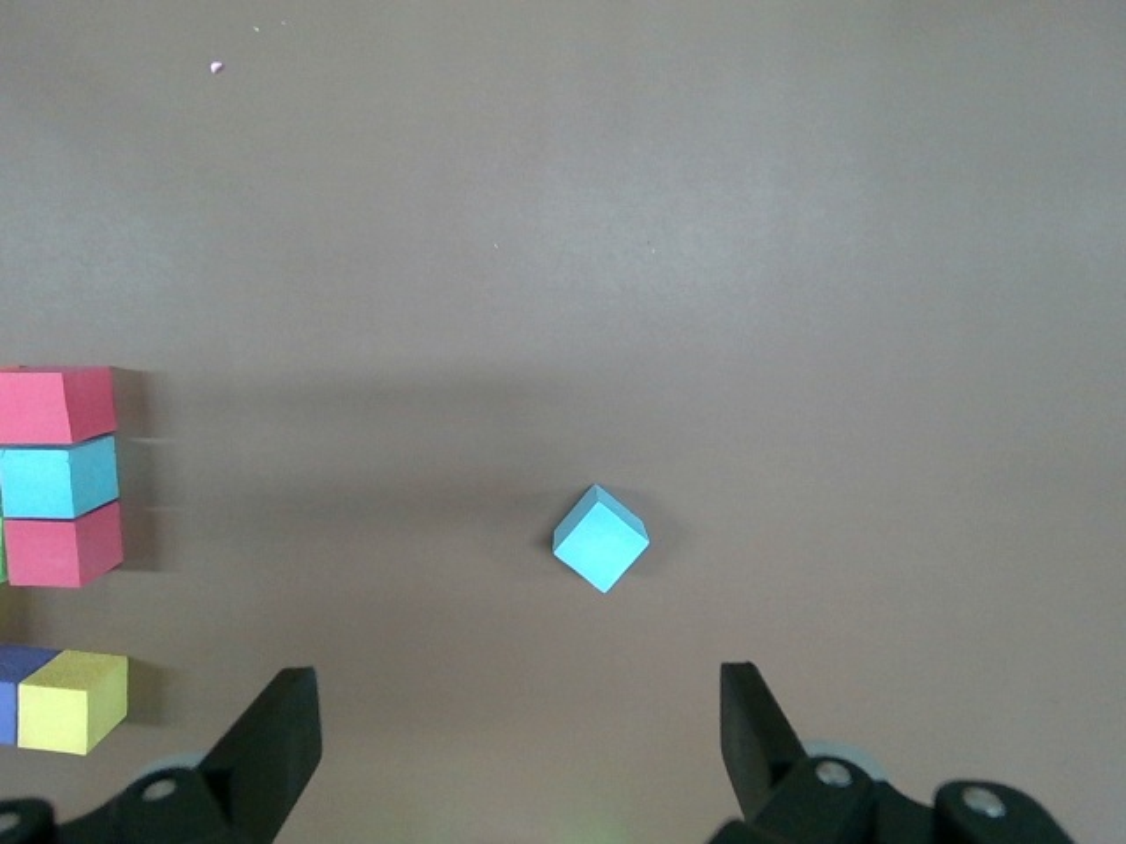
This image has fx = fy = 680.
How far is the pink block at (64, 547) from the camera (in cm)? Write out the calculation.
True size ~ 5.8 cm
Endpoints: (60, 521), (71, 587)
Size in the image = sqrt((71 - 60)**2 + (587 - 521)**2) = 67 px
Depth = focal length * true size / size in the image = 680 * 5.8 / 67 = 58.9 cm
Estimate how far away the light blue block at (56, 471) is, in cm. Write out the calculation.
True size ~ 6.0 cm
Endpoints: (54, 447), (62, 517)
Size in the image = sqrt((62 - 54)**2 + (517 - 447)**2) = 70 px
Depth = focal length * true size / size in the image = 680 * 6.0 / 70 = 58.3 cm
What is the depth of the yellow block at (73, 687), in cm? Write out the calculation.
True size ~ 8.7 cm
Endpoints: (66, 751), (77, 652)
Size in the image = sqrt((77 - 66)**2 + (751 - 652)**2) = 100 px
Depth = focal length * true size / size in the image = 680 * 8.7 / 100 = 59.2 cm
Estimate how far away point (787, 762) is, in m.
0.113
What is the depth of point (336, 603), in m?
0.649
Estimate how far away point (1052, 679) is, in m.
0.668
